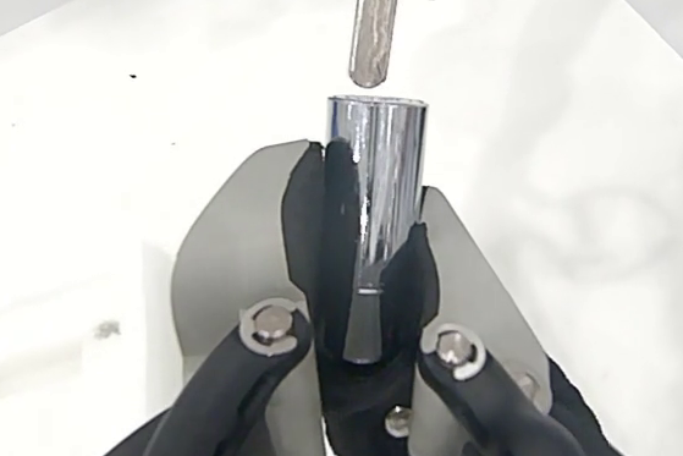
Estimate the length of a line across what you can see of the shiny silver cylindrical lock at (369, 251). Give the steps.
Physical size ~ 4.8 cm
Endpoints: (364, 361), (378, 98)
Size in pixels = sqrt((378 - 364)**2 + (361 - 98)**2) = 263 px
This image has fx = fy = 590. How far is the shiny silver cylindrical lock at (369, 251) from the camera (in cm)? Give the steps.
Distance = focal length * physical size / size in pixels = 590 * 4.8 / 263 = 10.8 cm
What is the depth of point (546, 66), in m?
0.40
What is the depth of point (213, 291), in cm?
9.1
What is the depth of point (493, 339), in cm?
9.2
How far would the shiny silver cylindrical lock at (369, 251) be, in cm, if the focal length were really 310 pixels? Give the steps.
Distance = focal length * physical size / size in pixels = 310 * 4.8 / 263 = 5.7 cm
